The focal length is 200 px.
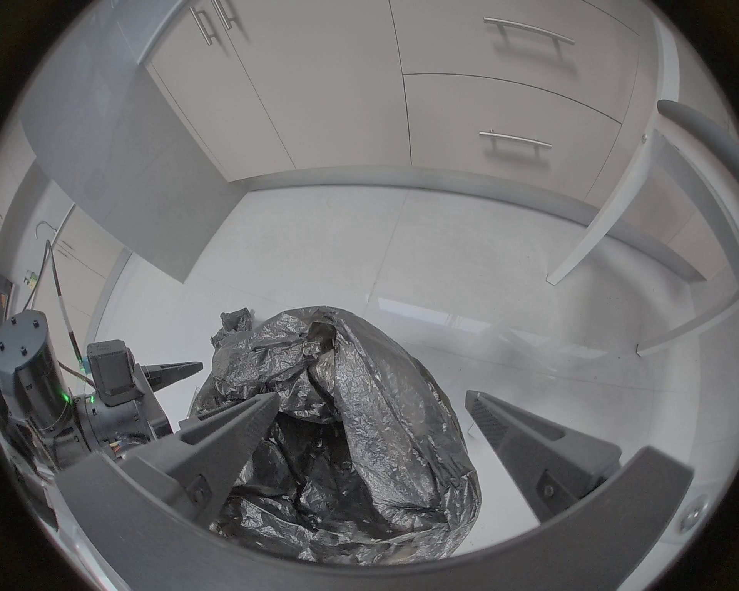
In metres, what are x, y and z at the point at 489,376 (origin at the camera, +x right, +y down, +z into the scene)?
(0.224, 0.148, 0.321)

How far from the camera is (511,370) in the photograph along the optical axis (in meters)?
0.32

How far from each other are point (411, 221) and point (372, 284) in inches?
8.46

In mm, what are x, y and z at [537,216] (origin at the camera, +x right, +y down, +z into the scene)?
(486, -229, 442)

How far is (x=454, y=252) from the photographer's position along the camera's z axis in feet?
1.47

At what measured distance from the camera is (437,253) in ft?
1.49

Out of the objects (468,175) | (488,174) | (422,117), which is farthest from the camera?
(468,175)

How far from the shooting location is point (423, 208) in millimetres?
524

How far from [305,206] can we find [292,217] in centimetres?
6.1

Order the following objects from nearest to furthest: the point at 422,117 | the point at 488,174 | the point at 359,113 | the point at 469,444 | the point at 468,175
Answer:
1. the point at 469,444
2. the point at 422,117
3. the point at 359,113
4. the point at 488,174
5. the point at 468,175

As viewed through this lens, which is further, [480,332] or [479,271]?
[479,271]

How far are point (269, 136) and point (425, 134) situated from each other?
17.69 inches

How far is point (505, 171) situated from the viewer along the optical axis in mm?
357

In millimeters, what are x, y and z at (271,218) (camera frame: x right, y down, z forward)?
(-351, -281, 651)

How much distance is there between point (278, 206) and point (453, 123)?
0.63m

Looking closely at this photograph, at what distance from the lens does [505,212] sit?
468mm

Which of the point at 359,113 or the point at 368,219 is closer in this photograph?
the point at 359,113

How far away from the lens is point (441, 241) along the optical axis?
0.47 m

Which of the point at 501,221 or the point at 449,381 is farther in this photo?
the point at 501,221

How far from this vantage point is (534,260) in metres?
0.39

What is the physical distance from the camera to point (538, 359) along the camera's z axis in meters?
0.31

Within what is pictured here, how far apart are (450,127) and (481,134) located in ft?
0.22

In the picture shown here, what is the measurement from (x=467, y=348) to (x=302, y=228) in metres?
0.56
